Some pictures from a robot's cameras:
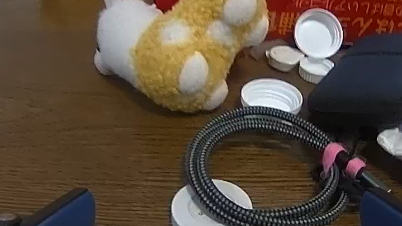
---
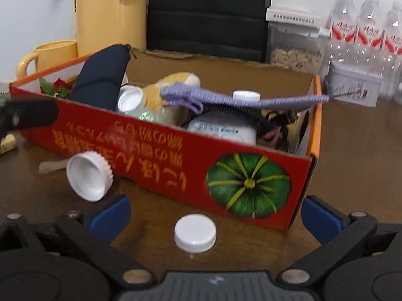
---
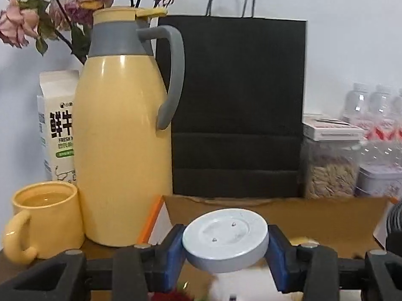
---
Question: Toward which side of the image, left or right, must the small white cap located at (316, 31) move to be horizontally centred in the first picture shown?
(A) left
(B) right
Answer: (A)

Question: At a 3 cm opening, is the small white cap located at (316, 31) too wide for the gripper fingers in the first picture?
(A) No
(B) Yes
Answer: (B)

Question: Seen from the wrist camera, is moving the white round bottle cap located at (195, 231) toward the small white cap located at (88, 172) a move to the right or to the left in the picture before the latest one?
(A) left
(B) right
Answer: (A)

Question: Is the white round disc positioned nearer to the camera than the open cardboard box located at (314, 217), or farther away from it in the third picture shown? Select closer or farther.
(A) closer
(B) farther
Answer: (A)

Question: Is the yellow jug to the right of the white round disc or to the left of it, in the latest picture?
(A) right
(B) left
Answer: (B)

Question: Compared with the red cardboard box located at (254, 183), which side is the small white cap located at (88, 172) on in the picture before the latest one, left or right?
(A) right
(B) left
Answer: (B)

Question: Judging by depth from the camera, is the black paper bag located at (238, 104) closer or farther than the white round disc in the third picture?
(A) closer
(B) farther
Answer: (B)

